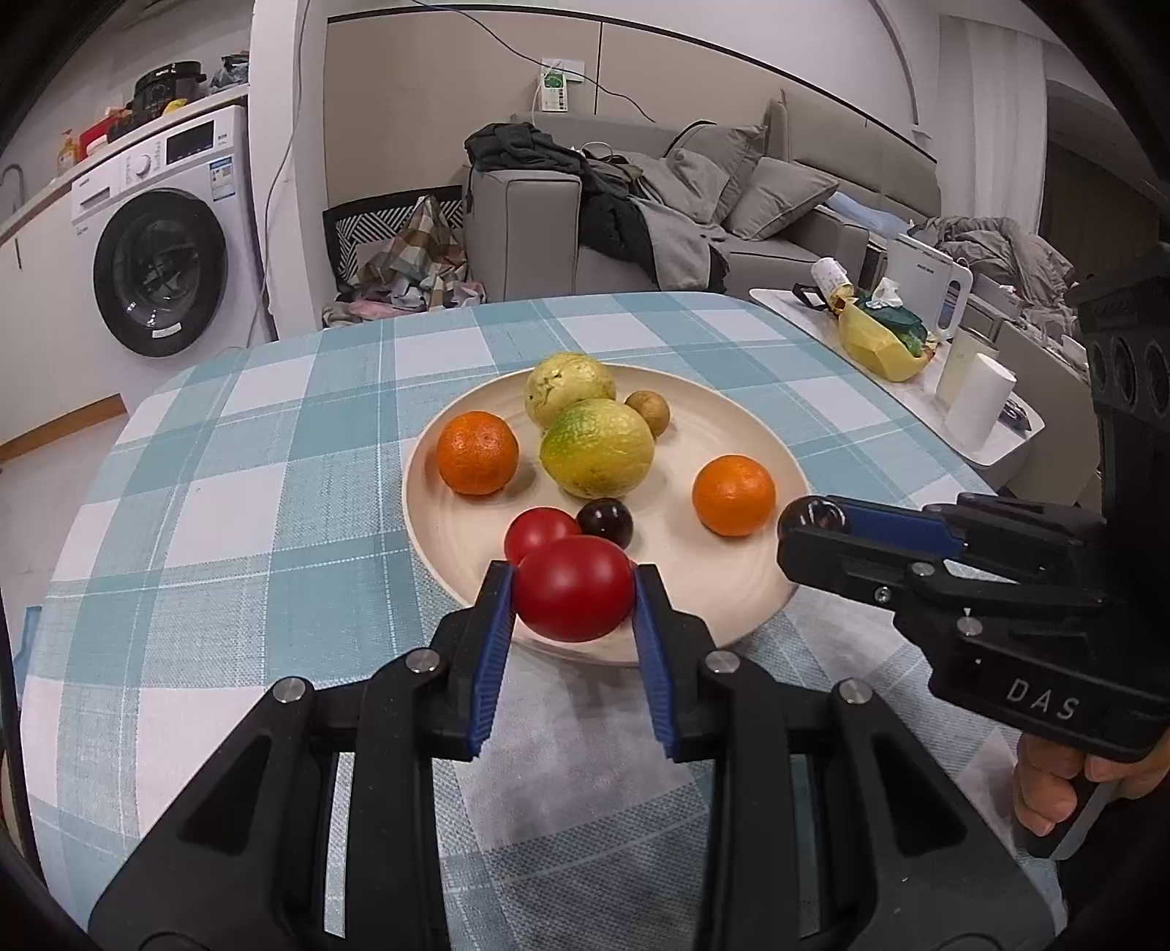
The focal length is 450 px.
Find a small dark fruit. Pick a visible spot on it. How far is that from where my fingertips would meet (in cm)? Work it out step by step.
Where the fingertips would meet: pixel (572, 579), depth ≈ 13.1 cm
Small dark fruit: pixel (605, 521), depth ≈ 20.8 cm
Forward = object depth - fingertip depth = 20.8 - 13.1 = 7.7 cm
Right of the fingertips ≈ 1.5 cm
Down from the fingertips ≈ -0.7 cm
Straight-line distance = sqrt(forward^2 + right^2 + down^2) = sqrt(7.7^2 + 1.5^2 + (-0.7)^2) = 7.9 cm
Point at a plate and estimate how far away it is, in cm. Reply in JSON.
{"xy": [739, 586], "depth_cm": 20.9}
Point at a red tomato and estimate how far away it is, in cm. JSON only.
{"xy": [572, 597], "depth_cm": 10.9}
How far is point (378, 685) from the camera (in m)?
0.069
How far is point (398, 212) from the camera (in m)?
1.570
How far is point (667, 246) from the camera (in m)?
1.163
